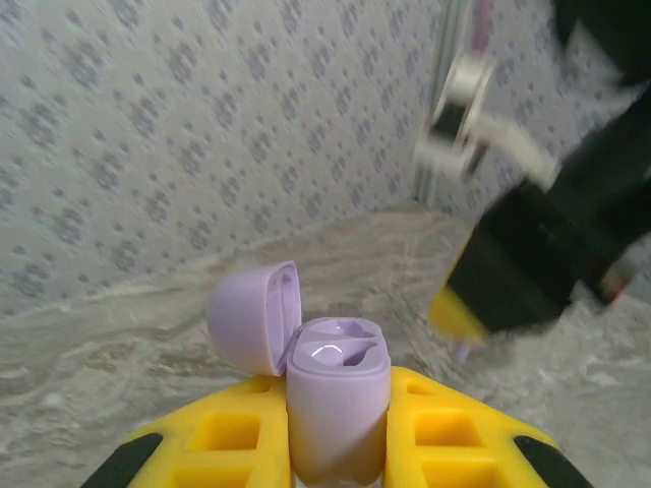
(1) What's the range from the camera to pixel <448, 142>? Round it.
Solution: I'd estimate 21 cm.
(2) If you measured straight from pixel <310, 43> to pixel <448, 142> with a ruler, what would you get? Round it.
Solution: I get 52 cm.
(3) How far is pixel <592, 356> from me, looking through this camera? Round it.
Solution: 50 cm, roughly.
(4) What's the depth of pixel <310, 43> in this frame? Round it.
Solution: That's 64 cm.
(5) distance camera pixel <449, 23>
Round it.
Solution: 79 cm or so.
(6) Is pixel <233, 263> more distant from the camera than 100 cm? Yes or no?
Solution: No
